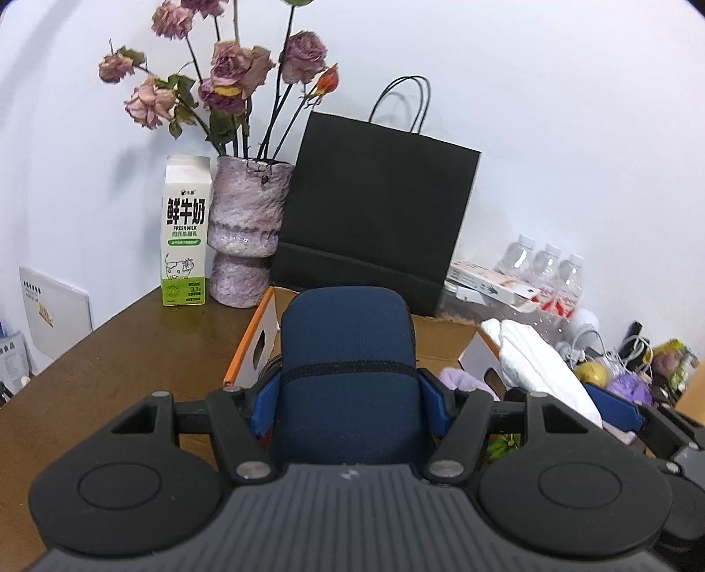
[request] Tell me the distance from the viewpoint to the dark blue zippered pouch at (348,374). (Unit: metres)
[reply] Approximately 0.127 metres.
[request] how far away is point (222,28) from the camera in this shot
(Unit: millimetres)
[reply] Approximately 446 millimetres.
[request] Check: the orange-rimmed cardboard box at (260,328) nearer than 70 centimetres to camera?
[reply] Yep.
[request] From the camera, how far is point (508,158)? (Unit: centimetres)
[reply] Approximately 50.5 centimetres.
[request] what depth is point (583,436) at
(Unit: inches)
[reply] Approximately 2.4 inches.
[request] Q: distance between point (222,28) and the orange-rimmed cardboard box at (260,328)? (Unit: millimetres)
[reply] Approximately 579 millimetres.
